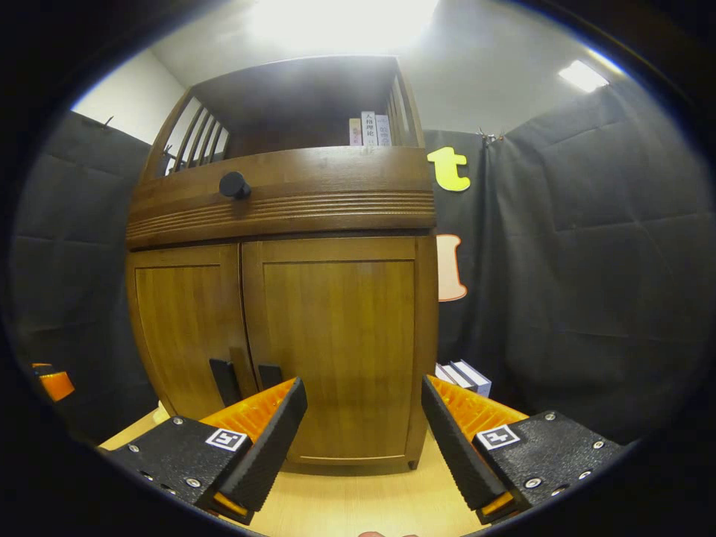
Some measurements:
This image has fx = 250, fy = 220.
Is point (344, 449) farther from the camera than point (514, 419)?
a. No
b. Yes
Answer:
b.
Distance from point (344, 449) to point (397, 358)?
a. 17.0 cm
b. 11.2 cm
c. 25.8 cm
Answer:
c.
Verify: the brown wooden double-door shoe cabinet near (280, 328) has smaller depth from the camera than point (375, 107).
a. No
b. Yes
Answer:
b.
